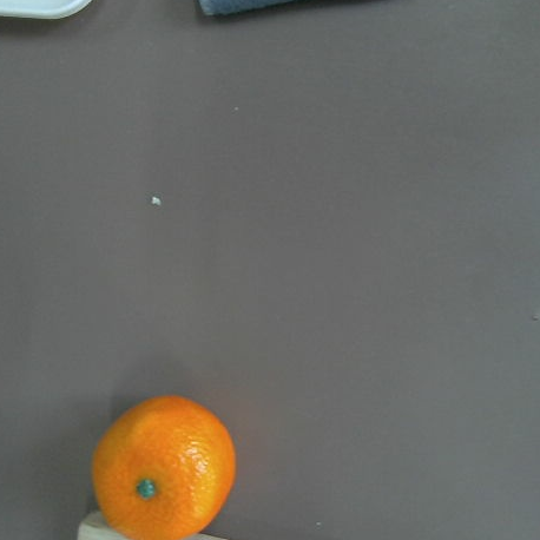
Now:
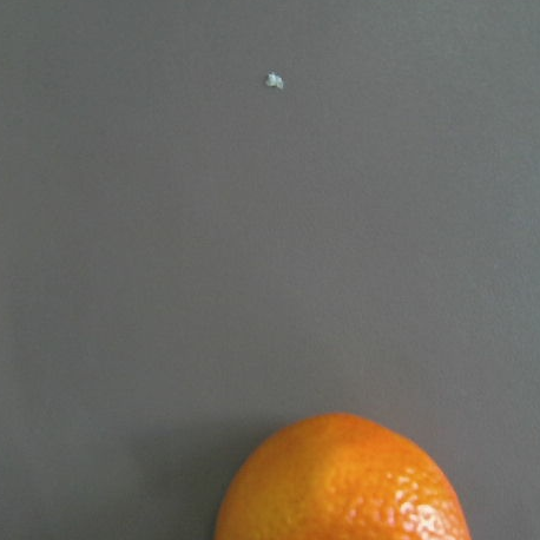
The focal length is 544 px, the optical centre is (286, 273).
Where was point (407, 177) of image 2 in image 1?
[237, 264]
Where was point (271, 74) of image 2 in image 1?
[153, 197]
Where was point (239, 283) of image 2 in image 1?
[133, 325]
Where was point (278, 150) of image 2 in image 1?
[160, 242]
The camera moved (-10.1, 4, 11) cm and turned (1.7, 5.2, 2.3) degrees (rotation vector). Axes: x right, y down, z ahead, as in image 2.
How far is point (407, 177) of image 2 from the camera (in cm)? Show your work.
Match in image 1: (237, 264)
Lens distortion: small
Without the rotation = (237, 264) rotated by (-1.7, -5.2, -2.3) degrees = (187, 283)
Disparity in x = 187 - 407 = -220 px
Pixels from centre = 187 - 286 = -99 px
Depth = (focal length × move right - pixels from centre × move ahead) / disparity = (544 × (-10.1) - (-99) × 11) / (-220) = (-5494.4 - (-1089)) / (-220) = -4405.4 / (-220) = 20.0 cm
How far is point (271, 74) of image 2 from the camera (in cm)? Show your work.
Match in image 1: (153, 197)
Lens distortion: small
Without the rotation = (153, 197) rotated by (-1.7, -5.2, -2.3) degrees = (97, 218)
Disparity in x = 97 - 271 = -174 px
Pixels from centre = 97 - 286 = -189 px
Depth = (focal length × move right - pixels from centre × move ahead) / disparity = (544 × (-10.1) - (-189) × 11) / (-174) = (-5494.4 - (-2079)) / (-174) = -3415.4 / (-174) = 19.6 cm
